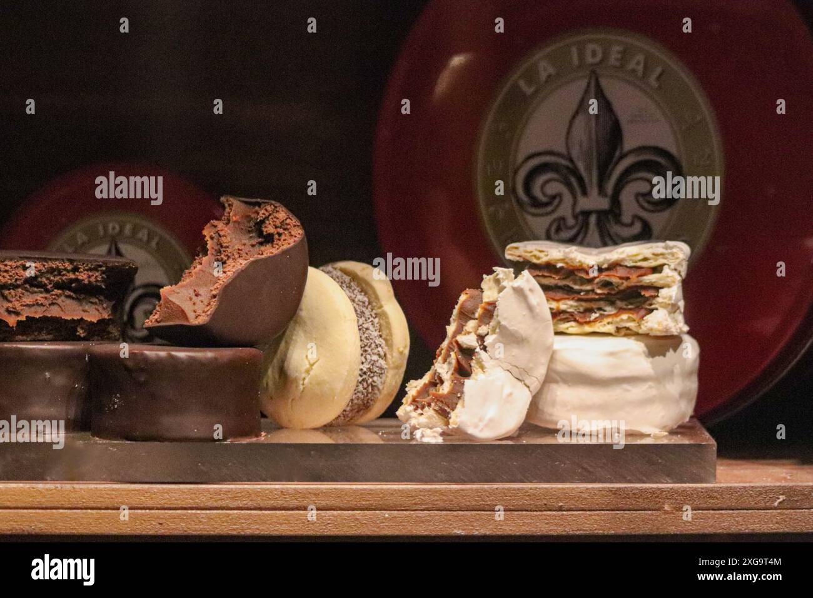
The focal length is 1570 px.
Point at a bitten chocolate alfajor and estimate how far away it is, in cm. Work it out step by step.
Position in the image: (238, 279)
Edge pixels: (179, 344), (295, 217)
Size in the image = sqrt((295 - 179)**2 + (344 - 217)**2) = 172 px
Physical size ~ 5.9 cm
Distance = focal length * physical size / size in the image = 1570 * 5.9 / 172 = 53.9 cm
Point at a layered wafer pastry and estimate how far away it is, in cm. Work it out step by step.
Position in the image: (608, 284)
Edge pixels: (506, 257), (681, 296)
Size in the image = sqrt((681 - 506)**2 + (296 - 257)**2) = 179 px
Physical size ~ 6.4 cm
Distance = focal length * physical size / size in the image = 1570 * 6.4 / 179 = 56.1 cm
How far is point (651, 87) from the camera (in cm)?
60.5
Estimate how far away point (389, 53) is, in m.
0.61
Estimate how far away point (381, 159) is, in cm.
61.5
